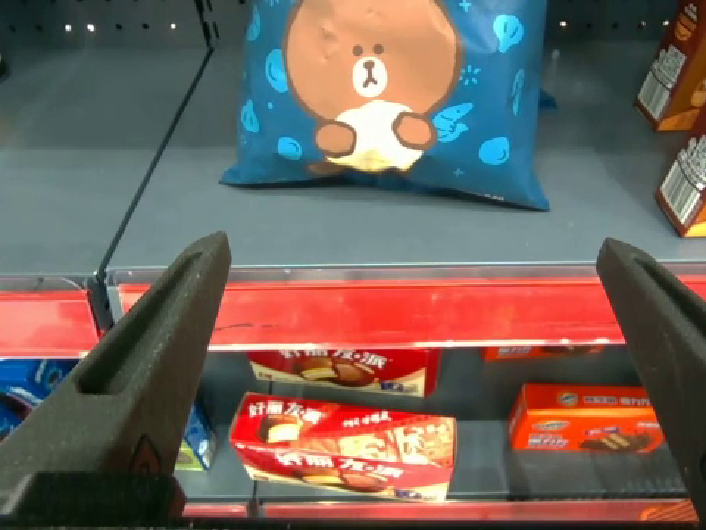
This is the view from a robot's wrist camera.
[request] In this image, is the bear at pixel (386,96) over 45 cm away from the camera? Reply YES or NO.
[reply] NO
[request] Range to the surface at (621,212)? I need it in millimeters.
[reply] Looks like 286 mm.
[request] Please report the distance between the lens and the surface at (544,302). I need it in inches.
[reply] Depth: 10.5 in.
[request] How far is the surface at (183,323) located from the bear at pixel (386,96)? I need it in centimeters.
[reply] About 19.0 cm, straight-line.
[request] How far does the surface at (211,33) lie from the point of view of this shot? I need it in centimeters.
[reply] Its depth is about 45.0 cm.
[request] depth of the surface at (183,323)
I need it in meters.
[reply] Looks like 0.093 m.
